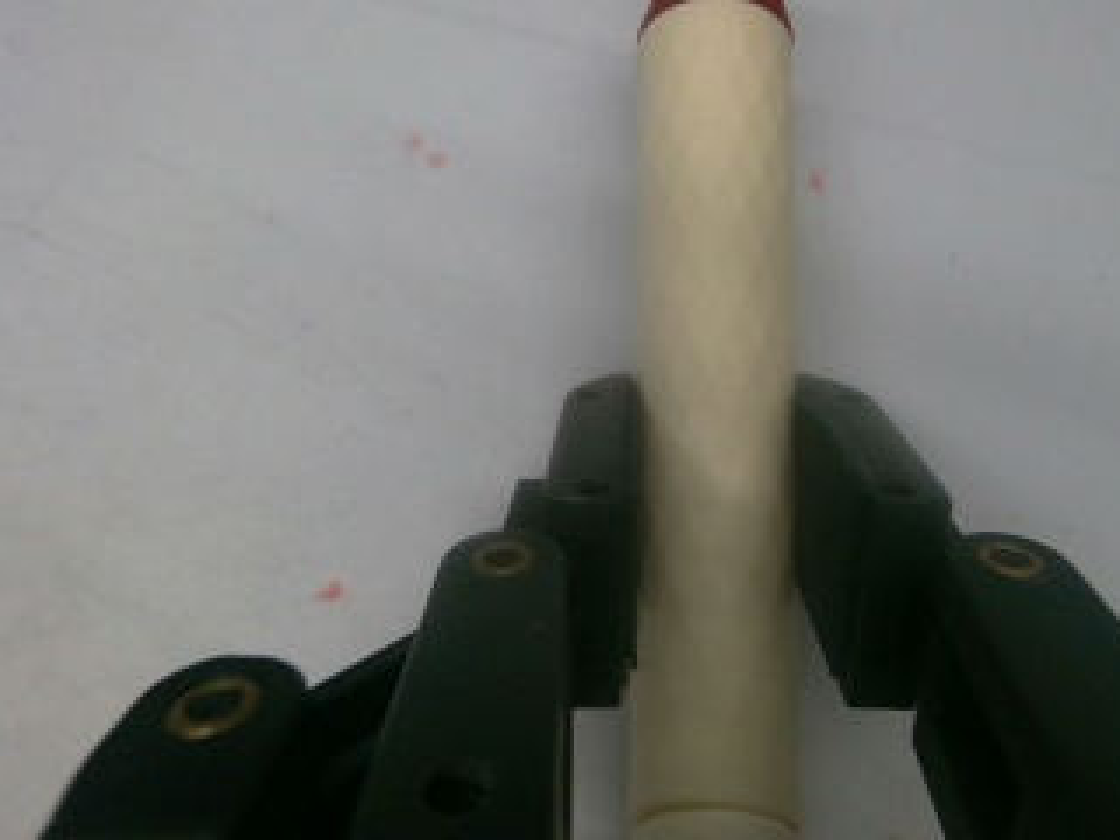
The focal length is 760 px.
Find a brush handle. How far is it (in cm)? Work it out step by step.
Location: (715, 351)
Edge pixels: (645, 419), (789, 419)
Span in pixels = 789 − 645 = 144 px
Real span ≈ 1.7 cm
Distance from the camera = focal length × real span ÷ span in pixels = 760 × 1.7 ÷ 144 = 9.0 cm
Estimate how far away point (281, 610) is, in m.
0.115
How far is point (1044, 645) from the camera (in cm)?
6.1
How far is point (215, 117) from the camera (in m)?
0.148
